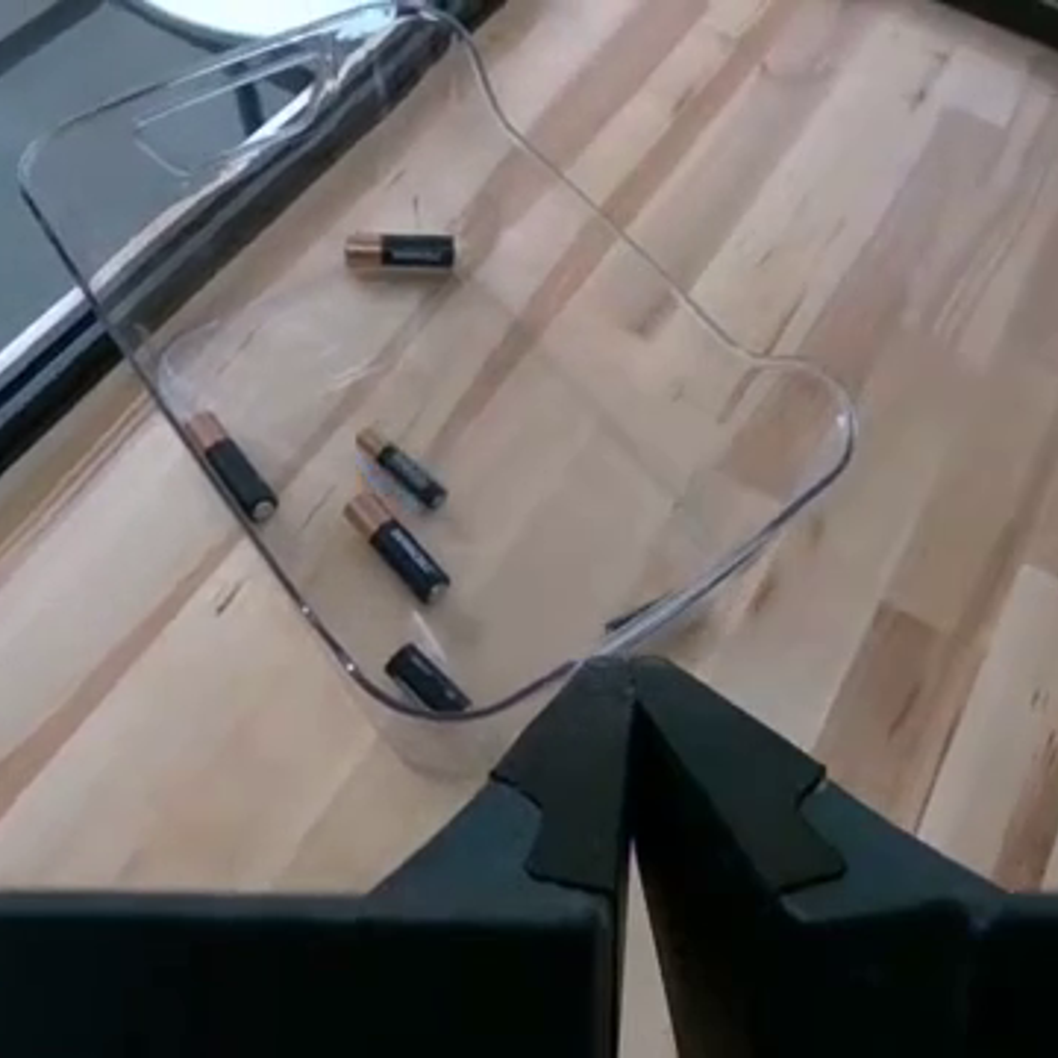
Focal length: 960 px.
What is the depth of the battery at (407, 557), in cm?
37.7
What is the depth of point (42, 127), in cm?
176.3
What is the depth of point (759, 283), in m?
0.451
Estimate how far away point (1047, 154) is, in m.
0.511
